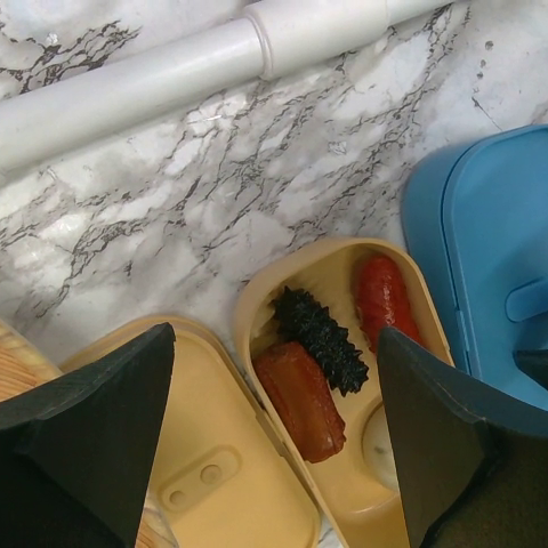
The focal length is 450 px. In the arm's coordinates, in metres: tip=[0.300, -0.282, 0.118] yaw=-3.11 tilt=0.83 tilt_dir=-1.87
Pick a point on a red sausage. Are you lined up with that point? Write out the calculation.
Red sausage: pixel (380, 296)
Spot straight below the gripper: (221, 296)
Offset right in the image: about 0.080 m
Offset up in the image: about 0.000 m
Image right, in the arm's axes = (cos(yaw), sin(yaw)) = (cos(-3.11), sin(-3.11)) = (-1.000, -0.032)
Image up, in the arm's axes = (-sin(yaw), cos(yaw)) = (0.032, -1.000)
Move = offset right * image right + offset up * image up = 0.080 * (-1.000, -0.032) + 0.000 * (0.032, -1.000) = (-0.080, -0.003) m
Goal = tip + move = (0.300, -0.282) + (-0.080, -0.003) = (0.220, -0.285) m
Length of the move = sqrt((-0.080)^2 + (-0.003)^2) = 0.080 m
Lined up (within 0.02 m)? 0.080 >= 0.02, so no
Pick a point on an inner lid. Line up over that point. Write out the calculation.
Inner lid: pixel (521, 210)
Spot straight below the gripper: (221, 296)
Offset right in the image: about 0.155 m
Offset up in the image: about 0.045 m
Image right, in the arm's axes = (cos(yaw), sin(yaw)) = (cos(-3.11), sin(-3.11)) = (-1.000, -0.032)
Image up, in the arm's axes = (-sin(yaw), cos(yaw)) = (0.032, -1.000)
Move = offset right * image right + offset up * image up = 0.155 * (-1.000, -0.032) + 0.045 * (0.032, -1.000) = (-0.154, -0.050) m
Goal = tip + move = (0.300, -0.282) + (-0.154, -0.050) = (0.146, -0.332) m
Length of the move = sqrt((-0.154)^2 + (-0.050)^2) = 0.162 m
Lined up already (within 0.02 m)? 0.162 >= 0.02, so no
